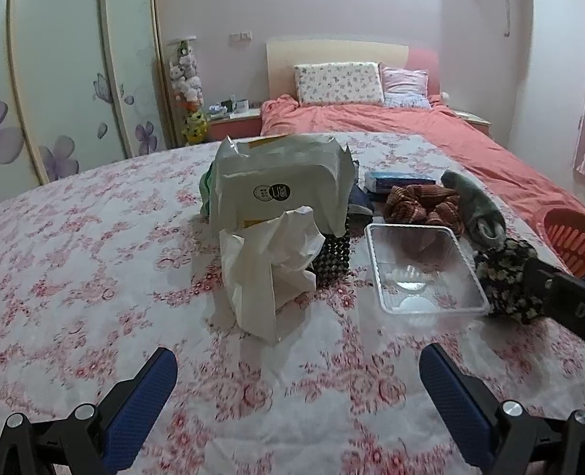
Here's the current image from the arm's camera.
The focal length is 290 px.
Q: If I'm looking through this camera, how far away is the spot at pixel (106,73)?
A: 1.271m.
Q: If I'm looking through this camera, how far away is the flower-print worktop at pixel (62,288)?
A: 0.225m.
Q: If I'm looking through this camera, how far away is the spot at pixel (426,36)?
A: 1.963m.
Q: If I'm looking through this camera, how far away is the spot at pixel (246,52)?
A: 2.046m.
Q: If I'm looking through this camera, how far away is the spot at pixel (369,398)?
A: 0.140m.
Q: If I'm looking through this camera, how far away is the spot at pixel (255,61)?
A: 2.096m.
